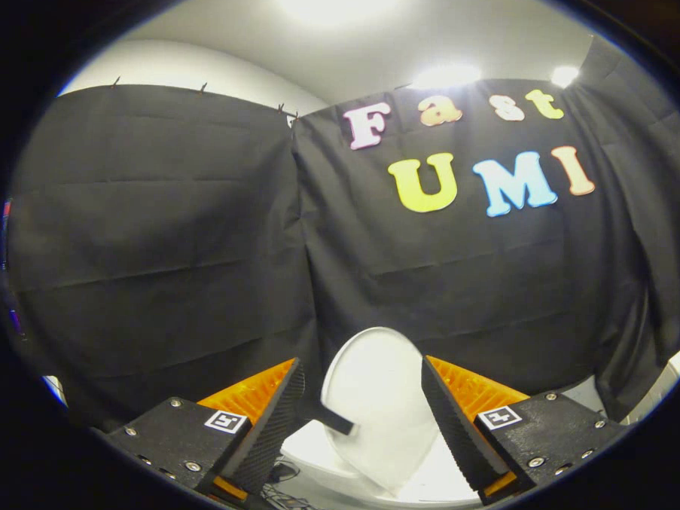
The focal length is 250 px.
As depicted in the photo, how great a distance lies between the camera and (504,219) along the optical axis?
0.937 metres

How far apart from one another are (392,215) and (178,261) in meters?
0.948

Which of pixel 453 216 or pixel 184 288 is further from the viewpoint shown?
pixel 453 216

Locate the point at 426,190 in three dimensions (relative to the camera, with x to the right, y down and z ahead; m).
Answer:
(0.413, -0.359, 1.107)

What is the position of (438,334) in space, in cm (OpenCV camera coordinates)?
(44.4, 41.7, 101.1)

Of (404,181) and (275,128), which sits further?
(275,128)

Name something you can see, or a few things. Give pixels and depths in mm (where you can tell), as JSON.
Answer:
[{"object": "black cloth wall", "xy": [178, 241], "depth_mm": 738}, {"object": "small square marker", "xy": [227, 421]}, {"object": "toilet lid", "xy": [377, 407]}]

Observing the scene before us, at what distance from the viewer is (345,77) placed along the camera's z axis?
232.0 centimetres

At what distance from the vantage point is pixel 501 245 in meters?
0.933

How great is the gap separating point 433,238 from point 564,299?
2.428ft

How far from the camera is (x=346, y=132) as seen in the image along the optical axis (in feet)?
4.312

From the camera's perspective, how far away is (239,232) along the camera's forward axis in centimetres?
96.4

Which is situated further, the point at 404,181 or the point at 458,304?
the point at 404,181

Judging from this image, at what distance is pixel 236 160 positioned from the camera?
3.401 feet

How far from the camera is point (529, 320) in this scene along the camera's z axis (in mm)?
835

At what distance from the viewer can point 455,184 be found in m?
1.050

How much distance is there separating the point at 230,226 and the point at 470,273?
1.051 meters

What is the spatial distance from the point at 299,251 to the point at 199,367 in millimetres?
738
